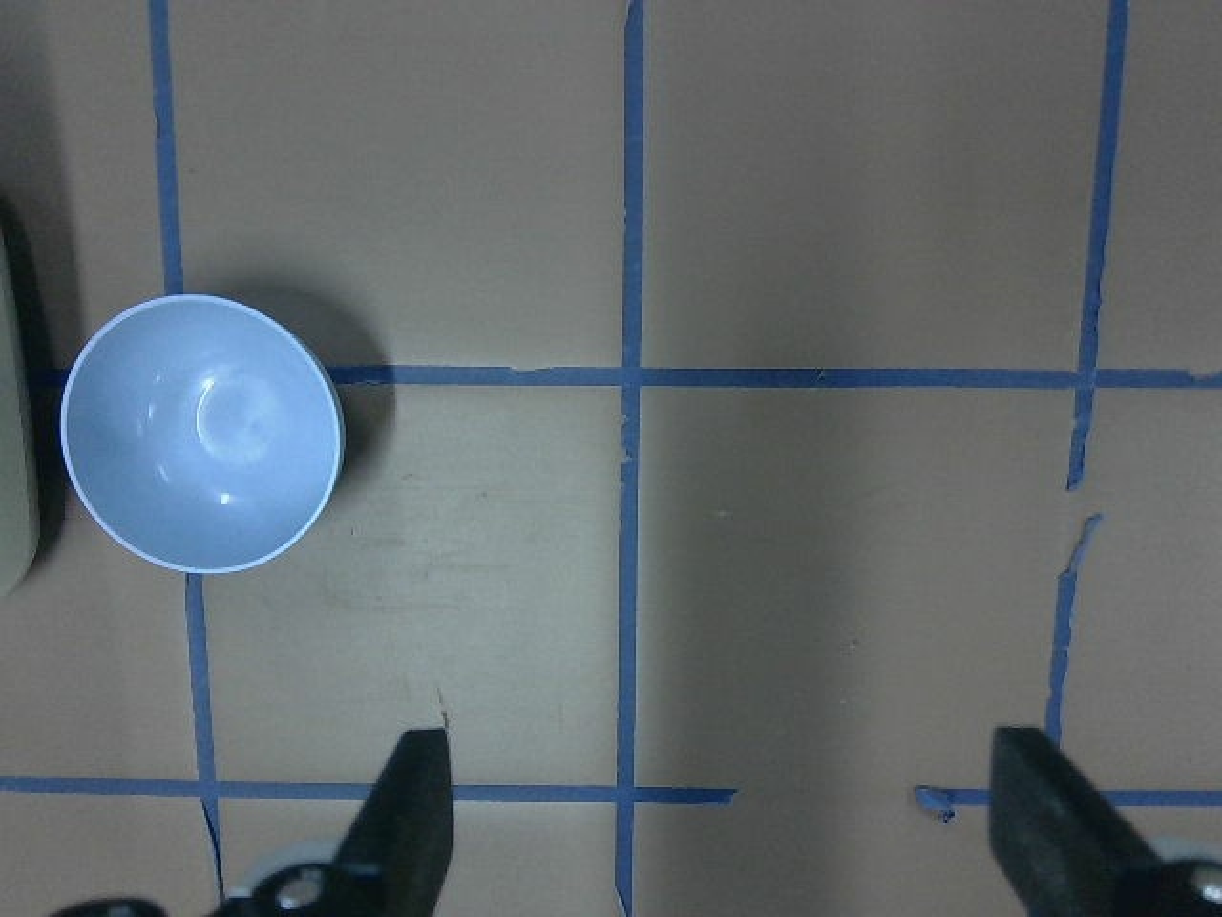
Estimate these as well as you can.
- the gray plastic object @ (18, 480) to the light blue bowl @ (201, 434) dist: 0.093 meters
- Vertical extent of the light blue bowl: 0.049 meters
